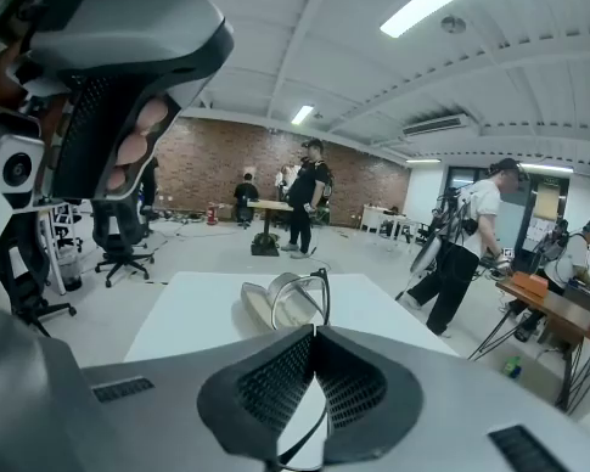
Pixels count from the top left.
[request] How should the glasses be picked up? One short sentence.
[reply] Grip them gently by the frame and avoid touching the lenses.
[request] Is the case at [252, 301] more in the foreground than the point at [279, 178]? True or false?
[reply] True.
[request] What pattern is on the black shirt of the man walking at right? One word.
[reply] White
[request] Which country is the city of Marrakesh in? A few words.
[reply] It is in Morocco
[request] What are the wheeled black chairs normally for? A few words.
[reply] Sitting at a desk
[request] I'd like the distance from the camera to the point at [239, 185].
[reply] About 4.16 m.
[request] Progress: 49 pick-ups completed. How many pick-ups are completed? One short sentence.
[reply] 49 pick-ups are completed.
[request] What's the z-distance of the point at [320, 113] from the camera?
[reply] About 3.38 m.
